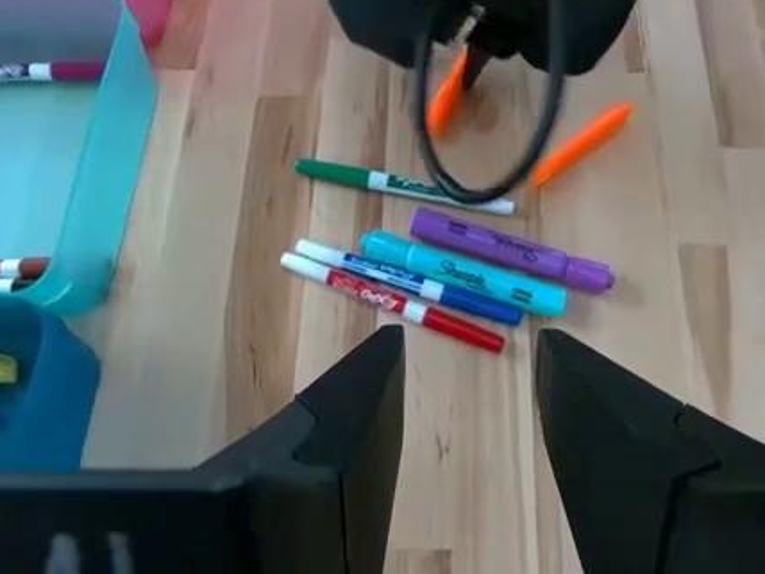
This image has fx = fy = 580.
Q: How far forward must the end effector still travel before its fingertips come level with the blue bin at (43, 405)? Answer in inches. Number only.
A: 4.9
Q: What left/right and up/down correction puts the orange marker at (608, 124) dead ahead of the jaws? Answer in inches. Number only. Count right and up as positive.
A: 4.2, 0.3
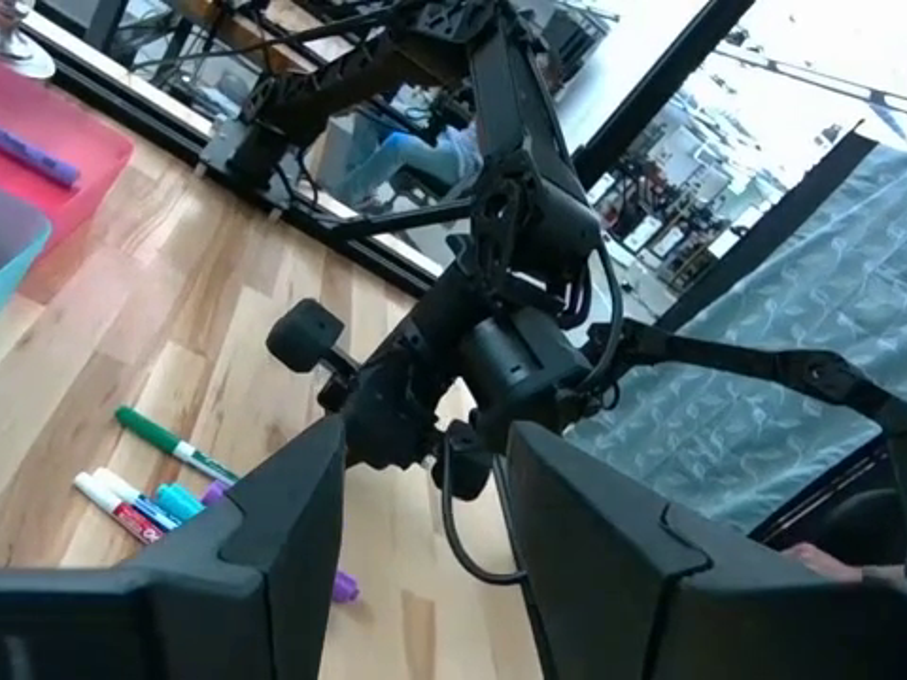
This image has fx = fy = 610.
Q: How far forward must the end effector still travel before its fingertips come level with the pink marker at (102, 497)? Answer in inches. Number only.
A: 8.2
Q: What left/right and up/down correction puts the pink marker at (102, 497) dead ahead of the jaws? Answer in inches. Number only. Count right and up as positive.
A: -6.9, -5.9
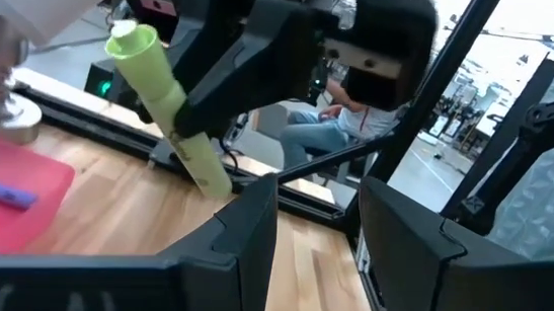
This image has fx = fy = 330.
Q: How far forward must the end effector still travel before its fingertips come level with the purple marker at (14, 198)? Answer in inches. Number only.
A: 9.5
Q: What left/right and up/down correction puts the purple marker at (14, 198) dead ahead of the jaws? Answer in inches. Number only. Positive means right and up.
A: -13.6, -5.8
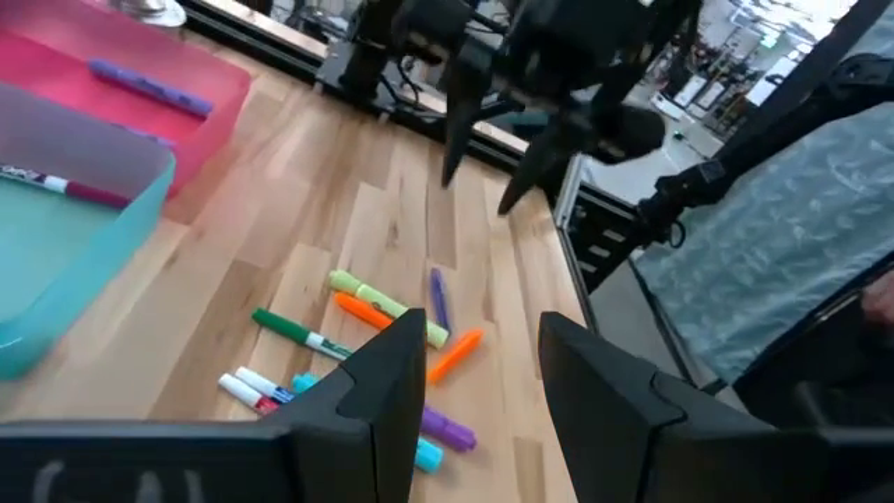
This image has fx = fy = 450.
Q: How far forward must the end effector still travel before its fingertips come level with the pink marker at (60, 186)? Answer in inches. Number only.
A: 9.8
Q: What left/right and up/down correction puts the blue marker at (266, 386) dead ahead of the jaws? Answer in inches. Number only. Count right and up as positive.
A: -5.5, -5.5
